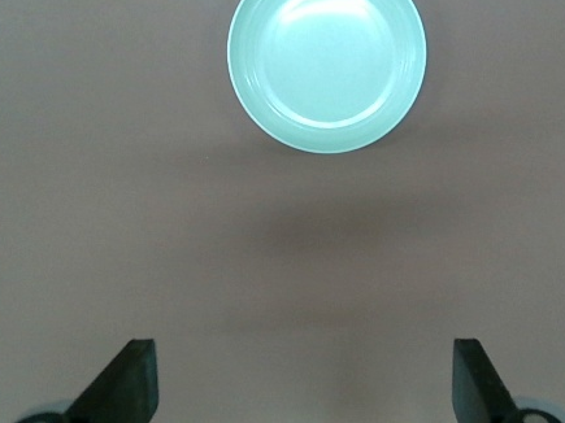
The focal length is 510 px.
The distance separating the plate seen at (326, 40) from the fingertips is 39 centimetres.
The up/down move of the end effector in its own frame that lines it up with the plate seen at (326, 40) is 15 centimetres up.
